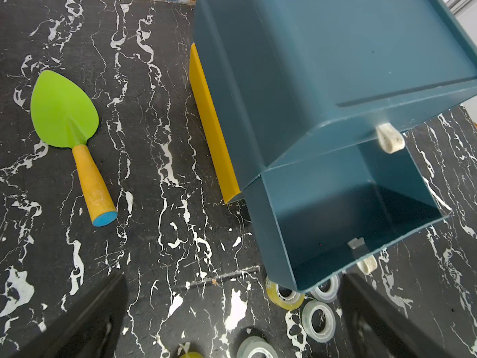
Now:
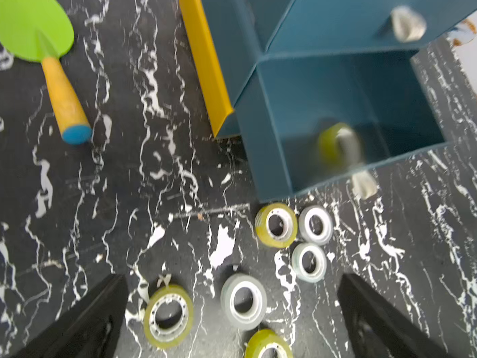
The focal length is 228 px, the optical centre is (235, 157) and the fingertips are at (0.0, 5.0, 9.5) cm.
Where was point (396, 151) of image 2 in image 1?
[397, 216]
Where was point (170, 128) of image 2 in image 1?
[185, 197]
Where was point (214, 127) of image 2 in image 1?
[224, 196]
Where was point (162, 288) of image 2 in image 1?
[182, 356]
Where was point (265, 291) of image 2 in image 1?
[277, 354]
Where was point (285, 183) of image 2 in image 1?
[291, 281]
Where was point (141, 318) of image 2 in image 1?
out of view
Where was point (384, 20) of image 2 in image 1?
[370, 131]
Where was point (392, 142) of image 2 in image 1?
[391, 204]
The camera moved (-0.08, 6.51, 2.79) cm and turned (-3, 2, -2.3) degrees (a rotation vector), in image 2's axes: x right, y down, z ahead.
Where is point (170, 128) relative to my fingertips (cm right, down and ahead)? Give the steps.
Same point in image 1: (185, 197)
Lens distortion: small, but non-square pixels can throw off triangulation
Depth ≈ 28.0 cm
Right of the camera ≈ -7.9 cm
Down from the camera ≈ -3.3 cm
From the fingertips = (right, down, depth) - fingertips = (-7.9, -3.3, 28.0) - (0.0, 5.0, 9.5) = (-7.9, -8.3, 18.5) cm
Between the fingers? no
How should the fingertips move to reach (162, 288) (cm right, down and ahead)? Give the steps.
Same point in image 1: (182, 356)
Lens distortion: small, but non-square pixels can throw off triangulation
Depth ≈ 23.0 cm
Right of the camera ≈ -7.3 cm
Down from the camera ≈ 12.4 cm
From the fingertips = (right, down, depth) - fingertips = (-7.3, 12.4, 23.0) - (0.0, 5.0, 9.5) = (-7.3, 7.4, 13.5) cm
Between the fingers? no
